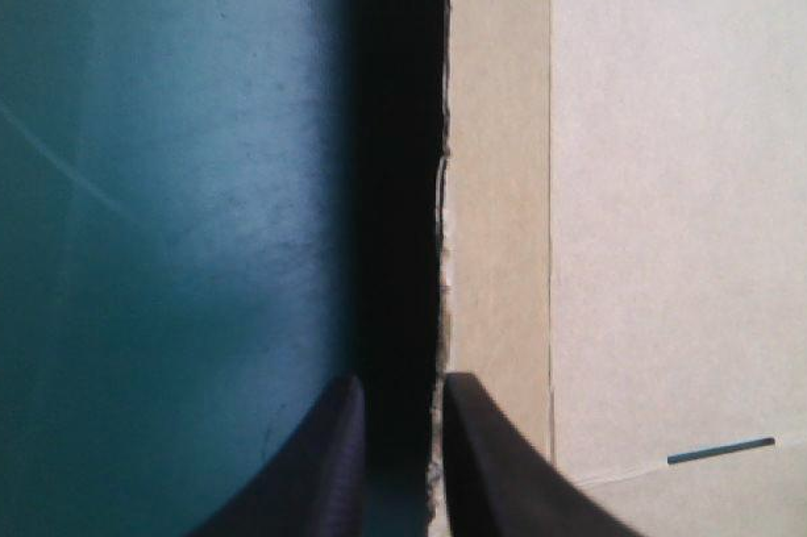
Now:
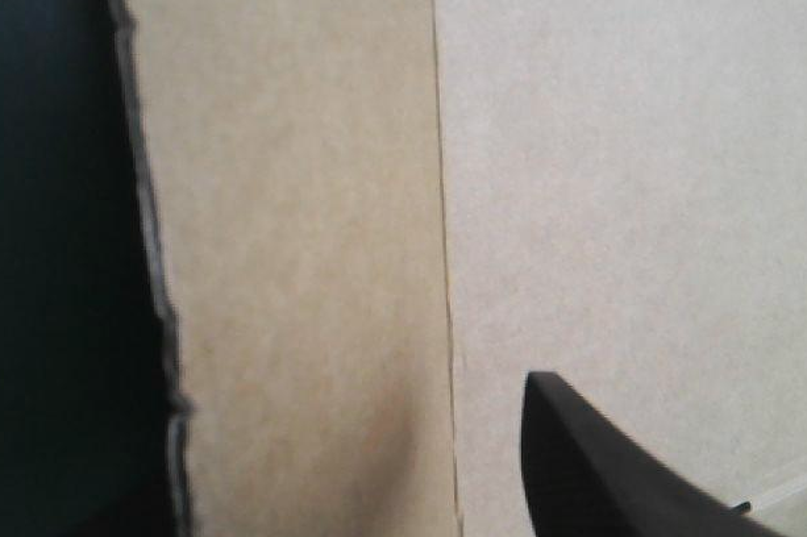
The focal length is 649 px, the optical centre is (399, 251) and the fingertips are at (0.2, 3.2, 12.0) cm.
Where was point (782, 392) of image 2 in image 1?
[796, 352]
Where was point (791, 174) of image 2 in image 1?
[789, 187]
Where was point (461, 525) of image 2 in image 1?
[552, 396]
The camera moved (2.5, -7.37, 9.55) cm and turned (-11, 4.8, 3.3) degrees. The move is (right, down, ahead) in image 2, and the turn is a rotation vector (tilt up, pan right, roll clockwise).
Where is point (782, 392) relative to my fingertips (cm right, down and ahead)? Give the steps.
Same point in image 1: (796, 352)
Lens distortion: small
Without the rotation = (796, 352) rotated by (11, -4.8, -3.3) degrees = (723, 205)
Shift in y = 205 - 392 = -187 px
Pixels from centre = 205 - 251 = -46 px
Depth = (focal length * move down - pixels from centre * move ahead) / shift = (649 * (-7.37) - (-46) * 9.55) / (-187) = (-4783.13 - (-439.3)) / (-187) = -4343.83 / (-187) = 23.2 cm
Right of the camera ≈ 13.5 cm
Down from the camera ≈ 5.0 cm
From the fingertips = (right, down, depth) - fingertips = (13.5, 5.0, 23.2) - (0.2, 3.2, 12.0) = (13.3, 1.8, 11.2) cm
Between the fingers? no
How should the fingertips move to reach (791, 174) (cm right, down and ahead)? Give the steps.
Same point in image 1: (789, 187)
Lens distortion: small
Without the rotation = (789, 187) rotated by (11, -4.8, -3.3) degrees = (724, 42)
Shift in y = 42 - 174 = -132 px
Pixels from centre = 42 - 251 = -209 px
Depth = (focal length * move down - pixels from centre * move ahead) / shift = (649 * (-7.37) - (-209) * 9.55) / (-132) = (-4783.13 - (-1995.95)) / (-132) = -2787.18 / (-132) = 21.1 cm
Right of the camera = (x - centre x) * depth / focal length = (791 - 399) * 21.1 / 649 = 12.7 cm
Down from the camera = (y - centre y) * depth / focal length = (174 - 251) * 21.1 / 649 = -2.5 cm
From the fingertips = (right, down, depth) - fingertips = (12.7, -2.5, 21.1) - (0.2, 3.2, 12.0) = (12.5, -5.7, 9.1) cm
Between the fingers? no
